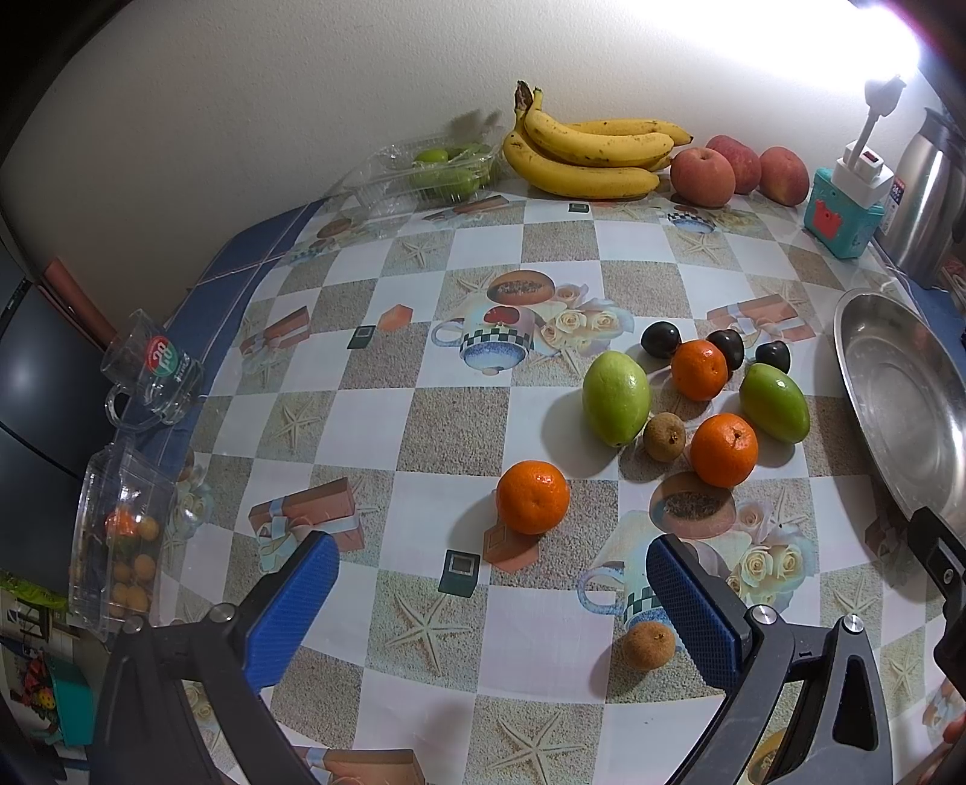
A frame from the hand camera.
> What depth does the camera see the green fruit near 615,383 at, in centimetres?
18.2 cm.
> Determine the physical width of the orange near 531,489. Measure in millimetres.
35 mm.
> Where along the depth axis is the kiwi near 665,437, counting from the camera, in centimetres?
17.6 cm.
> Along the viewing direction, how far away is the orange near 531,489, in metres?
0.169 m.
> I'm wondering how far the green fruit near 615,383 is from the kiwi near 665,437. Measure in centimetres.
3.9 cm.
